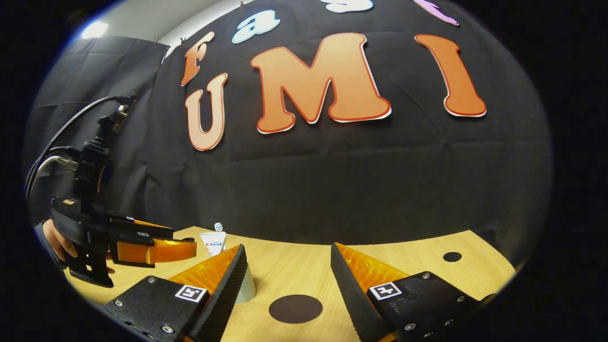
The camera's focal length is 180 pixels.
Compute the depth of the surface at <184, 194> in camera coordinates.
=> 63.7 cm.
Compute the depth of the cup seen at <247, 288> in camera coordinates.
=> 23.9 cm.
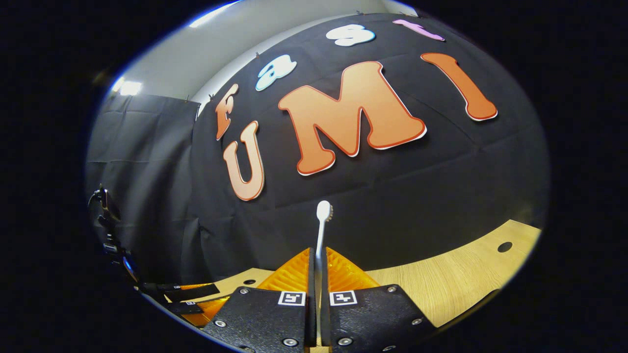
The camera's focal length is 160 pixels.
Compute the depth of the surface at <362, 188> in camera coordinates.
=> 37.2 cm.
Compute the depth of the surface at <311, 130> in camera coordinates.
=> 41.3 cm.
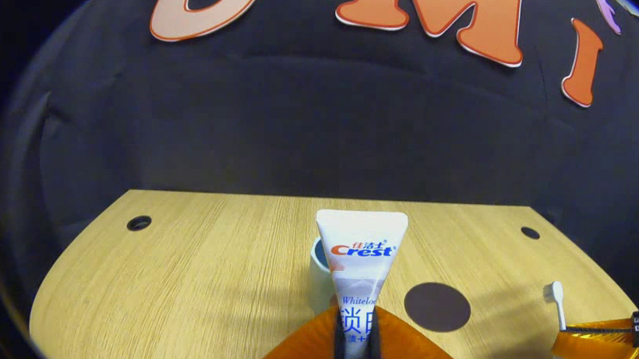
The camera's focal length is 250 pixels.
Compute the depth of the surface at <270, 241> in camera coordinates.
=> 42.3 cm.
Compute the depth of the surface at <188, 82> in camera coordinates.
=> 42.2 cm.
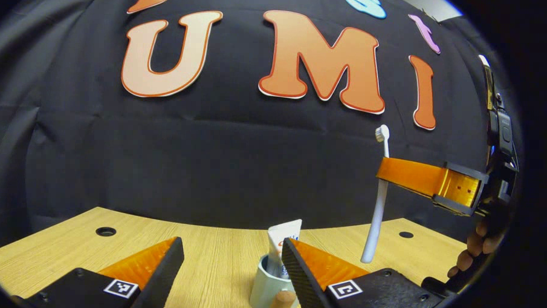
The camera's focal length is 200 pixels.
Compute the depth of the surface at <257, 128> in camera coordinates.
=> 48.9 cm.
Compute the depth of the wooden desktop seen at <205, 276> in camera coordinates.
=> 28.5 cm.
